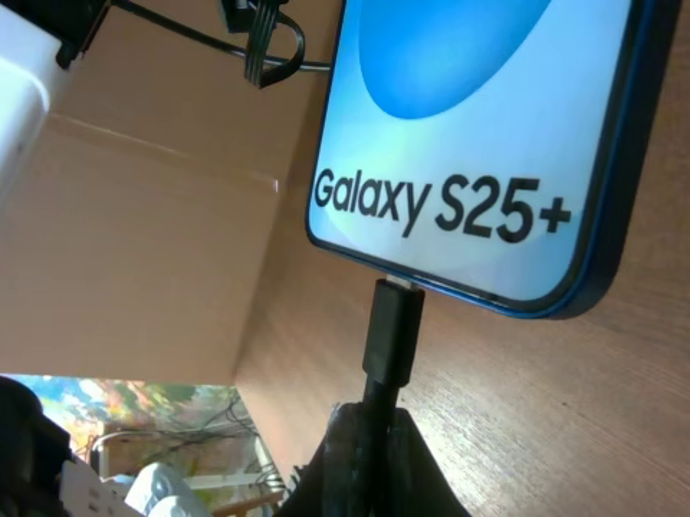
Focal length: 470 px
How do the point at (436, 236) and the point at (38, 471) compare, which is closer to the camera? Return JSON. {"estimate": "point at (436, 236)"}
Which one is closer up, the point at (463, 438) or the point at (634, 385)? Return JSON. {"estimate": "point at (634, 385)"}
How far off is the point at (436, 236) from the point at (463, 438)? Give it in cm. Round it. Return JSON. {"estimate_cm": 36}
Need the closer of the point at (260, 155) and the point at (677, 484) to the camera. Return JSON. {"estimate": "point at (677, 484)"}
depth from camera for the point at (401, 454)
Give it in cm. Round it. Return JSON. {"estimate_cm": 7}
